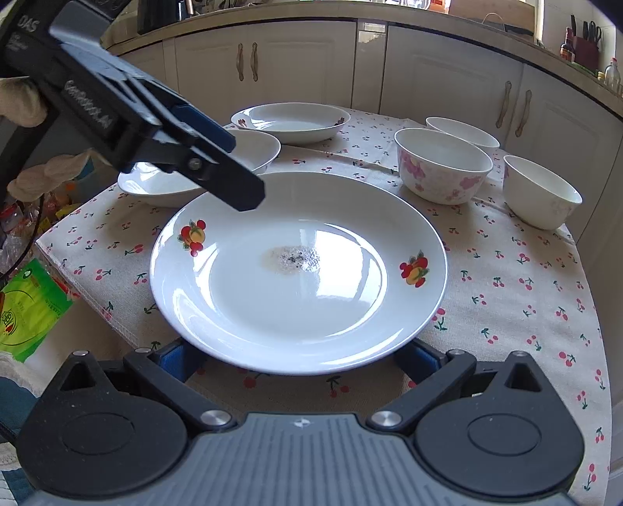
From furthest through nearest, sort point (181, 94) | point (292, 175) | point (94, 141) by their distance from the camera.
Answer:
point (181, 94), point (292, 175), point (94, 141)

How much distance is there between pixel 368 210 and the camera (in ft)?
0.694

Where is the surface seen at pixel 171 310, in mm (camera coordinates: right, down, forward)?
(-58, 19, 119)

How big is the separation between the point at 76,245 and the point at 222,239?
16.2cm

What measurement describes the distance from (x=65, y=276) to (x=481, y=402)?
28.4 centimetres

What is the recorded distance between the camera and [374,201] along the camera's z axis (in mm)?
209

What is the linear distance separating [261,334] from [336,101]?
838 mm

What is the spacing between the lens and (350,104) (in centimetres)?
76.0

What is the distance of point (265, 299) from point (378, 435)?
12.3 cm

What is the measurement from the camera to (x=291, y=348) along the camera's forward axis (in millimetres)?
135

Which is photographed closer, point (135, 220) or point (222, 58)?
point (135, 220)

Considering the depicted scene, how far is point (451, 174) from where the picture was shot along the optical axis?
0.221 metres

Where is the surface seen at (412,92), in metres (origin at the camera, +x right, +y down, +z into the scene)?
(0.301, -0.483, 0.652)

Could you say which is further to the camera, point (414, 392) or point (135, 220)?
point (135, 220)

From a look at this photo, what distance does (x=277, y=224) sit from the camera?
0.223m

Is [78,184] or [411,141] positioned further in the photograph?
[78,184]

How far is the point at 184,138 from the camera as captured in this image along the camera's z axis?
0.092m

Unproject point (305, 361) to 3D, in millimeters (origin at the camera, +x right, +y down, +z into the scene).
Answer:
(1, 44, 130)

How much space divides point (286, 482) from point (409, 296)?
12.5 centimetres

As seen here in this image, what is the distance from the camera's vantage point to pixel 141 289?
180 millimetres

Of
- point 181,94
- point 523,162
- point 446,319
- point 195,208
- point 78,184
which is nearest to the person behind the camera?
point 446,319

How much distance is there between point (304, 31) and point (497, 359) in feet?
3.014

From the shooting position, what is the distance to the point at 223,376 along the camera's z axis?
0.137 meters
